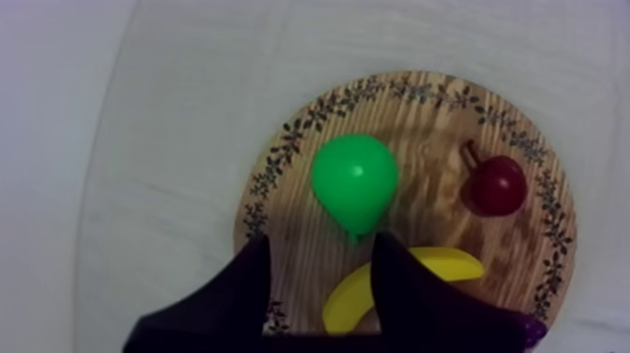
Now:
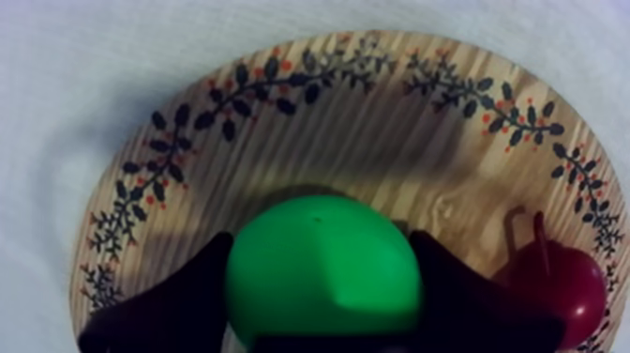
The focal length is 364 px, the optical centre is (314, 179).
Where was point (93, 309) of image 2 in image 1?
[249, 231]
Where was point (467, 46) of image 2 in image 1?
[415, 72]
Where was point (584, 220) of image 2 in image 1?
[511, 144]
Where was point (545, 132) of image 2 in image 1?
[467, 102]
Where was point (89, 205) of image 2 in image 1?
[252, 171]
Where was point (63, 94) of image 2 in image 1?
[229, 125]
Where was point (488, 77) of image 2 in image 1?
[429, 83]
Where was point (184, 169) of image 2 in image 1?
[300, 147]
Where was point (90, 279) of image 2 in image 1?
[249, 212]
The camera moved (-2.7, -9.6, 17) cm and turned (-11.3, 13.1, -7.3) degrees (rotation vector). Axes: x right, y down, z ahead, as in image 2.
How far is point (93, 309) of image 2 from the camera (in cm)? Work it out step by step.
Same point in image 1: (249, 231)
Lens distortion: too large to triangulate
Estimated depth ≈ 15.1 cm
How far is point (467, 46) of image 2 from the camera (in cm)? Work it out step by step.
Same point in image 1: (415, 72)
Lens distortion: too large to triangulate
Estimated depth ≈ 13.7 cm
